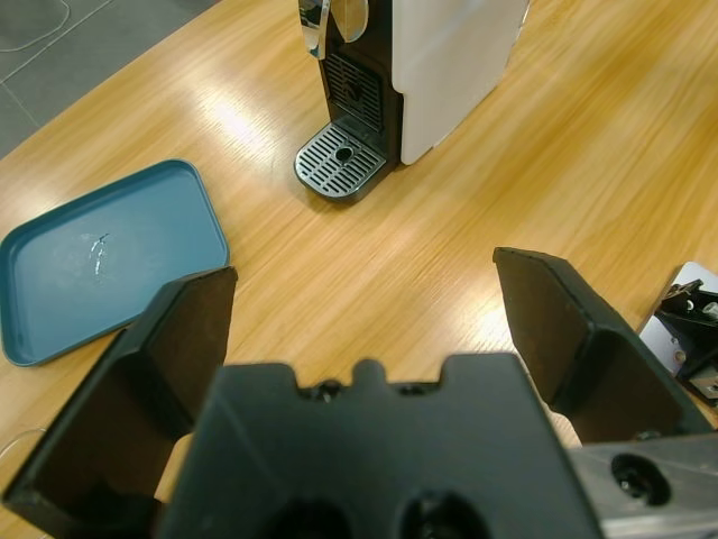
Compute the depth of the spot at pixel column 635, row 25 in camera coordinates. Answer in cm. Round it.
Roughly 43 cm
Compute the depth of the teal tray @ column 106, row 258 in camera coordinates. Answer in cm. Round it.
Roughly 35 cm
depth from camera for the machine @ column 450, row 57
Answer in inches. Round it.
Roughly 11 in
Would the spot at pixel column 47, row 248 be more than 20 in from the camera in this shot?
No
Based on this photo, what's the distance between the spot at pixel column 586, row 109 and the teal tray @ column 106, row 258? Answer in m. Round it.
Roughly 0.57 m
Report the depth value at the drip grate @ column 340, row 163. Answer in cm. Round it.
Roughly 35 cm
